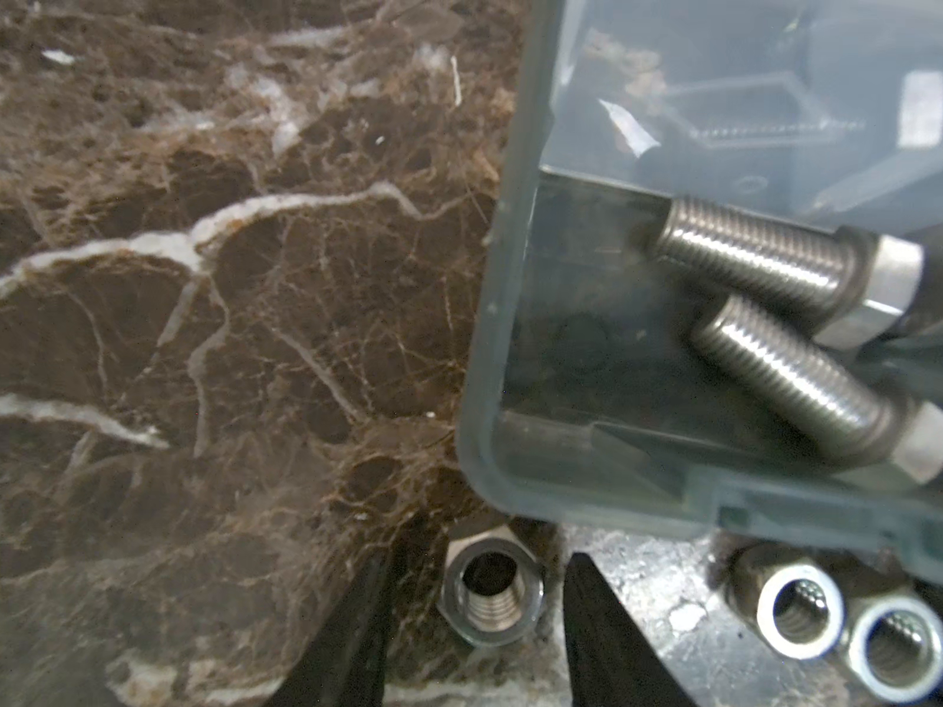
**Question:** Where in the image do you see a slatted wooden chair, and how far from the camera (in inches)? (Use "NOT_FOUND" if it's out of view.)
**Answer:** NOT_FOUND

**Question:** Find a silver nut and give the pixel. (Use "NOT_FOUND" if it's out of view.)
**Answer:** (491, 602)

